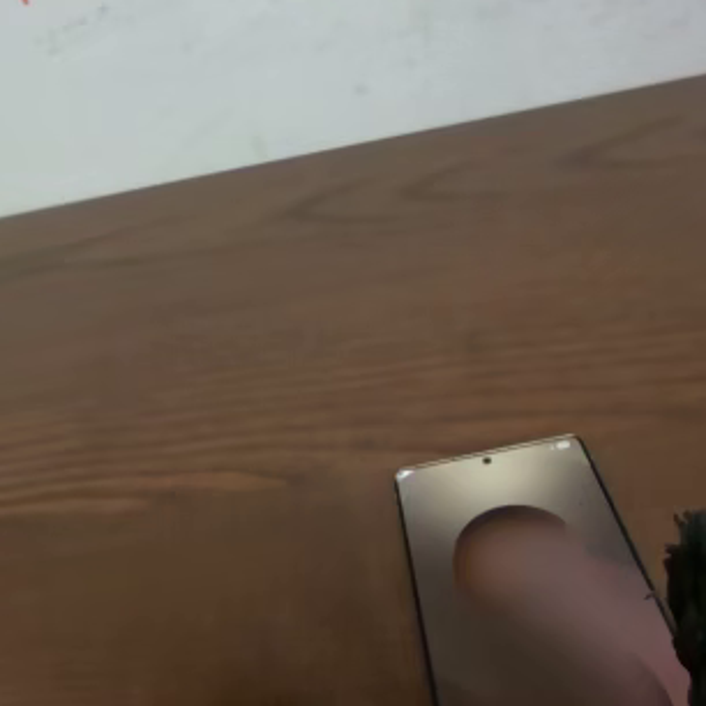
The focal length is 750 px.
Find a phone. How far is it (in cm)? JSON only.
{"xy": [545, 626], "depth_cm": 24.6}
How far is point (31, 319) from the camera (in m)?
0.484
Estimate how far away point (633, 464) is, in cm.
29.2
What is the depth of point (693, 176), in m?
0.461
